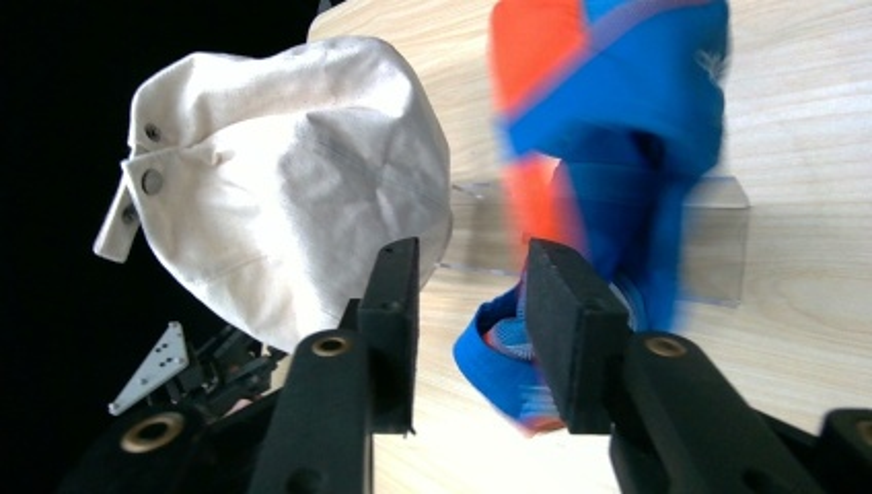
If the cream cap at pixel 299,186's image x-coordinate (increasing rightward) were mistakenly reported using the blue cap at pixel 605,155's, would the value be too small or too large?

Too large.

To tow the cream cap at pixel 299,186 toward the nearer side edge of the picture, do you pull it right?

No.

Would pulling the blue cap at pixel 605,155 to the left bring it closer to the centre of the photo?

Yes.

